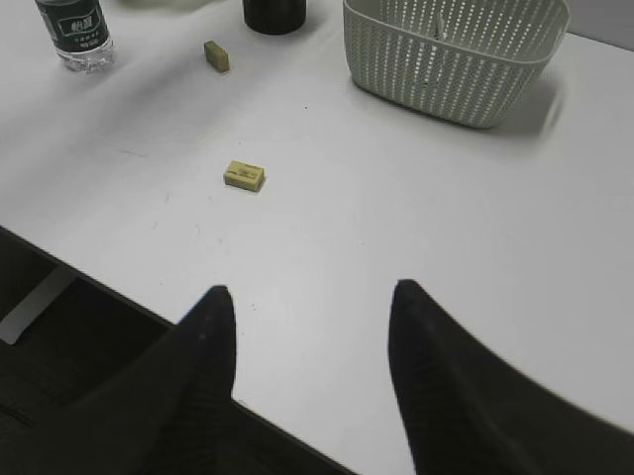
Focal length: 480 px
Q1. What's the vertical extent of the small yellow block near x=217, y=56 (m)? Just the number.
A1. 0.023

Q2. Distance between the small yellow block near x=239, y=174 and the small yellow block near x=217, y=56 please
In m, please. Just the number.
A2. 0.168

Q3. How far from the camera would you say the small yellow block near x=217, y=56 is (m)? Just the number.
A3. 0.529

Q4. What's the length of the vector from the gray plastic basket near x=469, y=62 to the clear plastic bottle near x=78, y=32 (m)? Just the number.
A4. 0.386

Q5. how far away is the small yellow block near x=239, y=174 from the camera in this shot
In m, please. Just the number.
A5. 0.437

